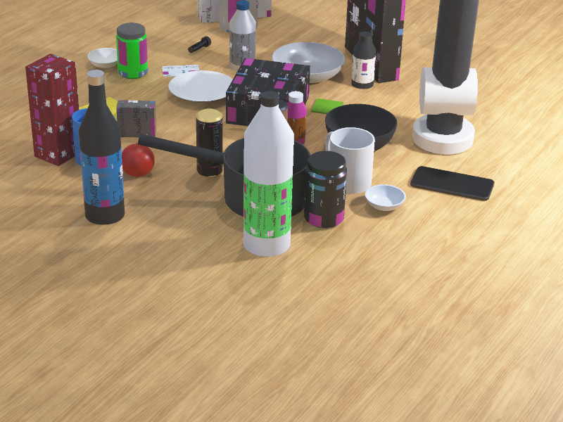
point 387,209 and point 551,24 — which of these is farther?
point 551,24

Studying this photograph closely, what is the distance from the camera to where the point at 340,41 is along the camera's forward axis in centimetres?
302.9

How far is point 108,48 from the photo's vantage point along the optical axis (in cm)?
290.7

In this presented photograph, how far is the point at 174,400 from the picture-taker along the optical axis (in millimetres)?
1911

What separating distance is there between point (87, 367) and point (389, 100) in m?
1.10

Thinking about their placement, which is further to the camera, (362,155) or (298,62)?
(298,62)

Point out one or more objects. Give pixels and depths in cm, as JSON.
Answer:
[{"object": "mug", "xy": [354, 155], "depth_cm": 238.5}, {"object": "jar", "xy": [131, 50], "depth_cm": 278.4}]

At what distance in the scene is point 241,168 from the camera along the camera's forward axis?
2.45 m

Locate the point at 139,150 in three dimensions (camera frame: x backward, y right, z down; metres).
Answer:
(-2.433, -0.283, -0.120)

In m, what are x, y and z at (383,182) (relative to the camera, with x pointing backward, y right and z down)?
(-2.472, 0.206, -0.058)

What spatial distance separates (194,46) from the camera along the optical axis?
2.94 metres

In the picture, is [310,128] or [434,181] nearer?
[434,181]

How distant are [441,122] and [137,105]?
640 millimetres

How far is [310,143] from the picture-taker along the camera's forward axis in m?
2.60

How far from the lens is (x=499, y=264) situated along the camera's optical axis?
7.348 ft

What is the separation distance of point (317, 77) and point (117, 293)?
86.6 cm

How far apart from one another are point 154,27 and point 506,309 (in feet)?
4.40

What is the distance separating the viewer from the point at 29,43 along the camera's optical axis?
2.97 m
